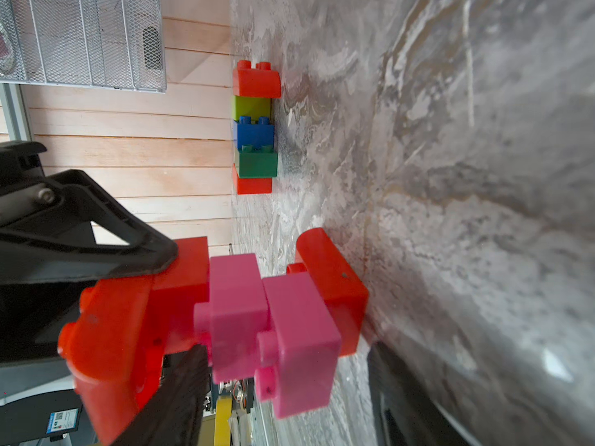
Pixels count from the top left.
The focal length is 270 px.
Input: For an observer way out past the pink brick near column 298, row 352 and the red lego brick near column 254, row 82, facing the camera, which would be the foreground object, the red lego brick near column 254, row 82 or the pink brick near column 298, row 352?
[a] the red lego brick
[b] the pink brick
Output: [a]
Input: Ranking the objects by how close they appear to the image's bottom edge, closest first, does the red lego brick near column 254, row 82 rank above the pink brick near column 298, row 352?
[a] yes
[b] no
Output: [b]
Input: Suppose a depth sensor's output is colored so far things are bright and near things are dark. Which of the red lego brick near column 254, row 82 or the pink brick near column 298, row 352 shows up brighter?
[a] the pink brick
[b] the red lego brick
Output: [b]
